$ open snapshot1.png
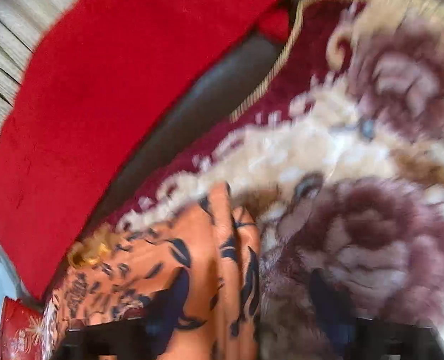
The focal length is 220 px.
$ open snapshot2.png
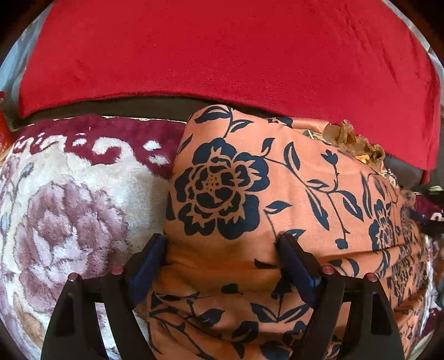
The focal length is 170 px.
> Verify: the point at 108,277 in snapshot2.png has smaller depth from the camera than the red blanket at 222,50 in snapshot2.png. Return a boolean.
True
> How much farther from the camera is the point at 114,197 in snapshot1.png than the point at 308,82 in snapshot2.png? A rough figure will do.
23 cm.
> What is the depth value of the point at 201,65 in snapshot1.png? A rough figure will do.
Roughly 34 cm.
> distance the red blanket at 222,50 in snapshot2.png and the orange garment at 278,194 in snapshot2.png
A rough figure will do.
Roughly 20 cm.
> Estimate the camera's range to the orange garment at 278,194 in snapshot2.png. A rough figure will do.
Roughly 11 cm.
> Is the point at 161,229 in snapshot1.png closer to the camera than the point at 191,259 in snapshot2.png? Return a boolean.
False
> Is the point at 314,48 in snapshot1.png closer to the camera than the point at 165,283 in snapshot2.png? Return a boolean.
False
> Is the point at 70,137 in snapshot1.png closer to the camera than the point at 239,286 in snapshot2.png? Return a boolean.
False
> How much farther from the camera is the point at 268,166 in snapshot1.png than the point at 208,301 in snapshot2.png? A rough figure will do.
12 cm.
